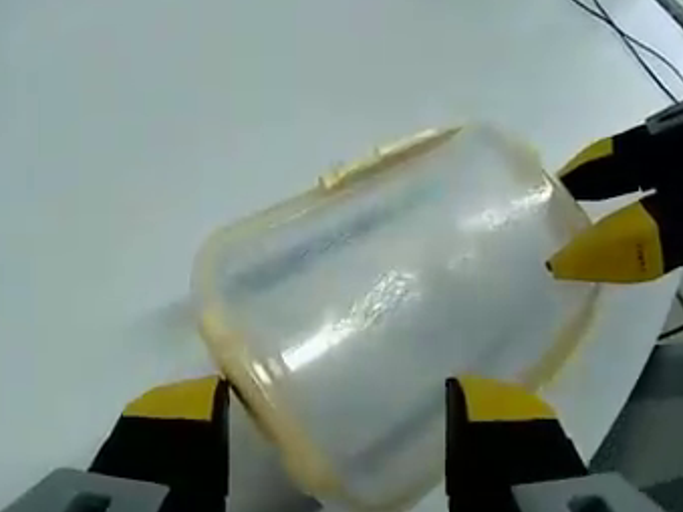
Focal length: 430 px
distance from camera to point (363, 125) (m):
0.273
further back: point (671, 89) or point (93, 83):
point (671, 89)
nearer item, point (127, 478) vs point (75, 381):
point (127, 478)
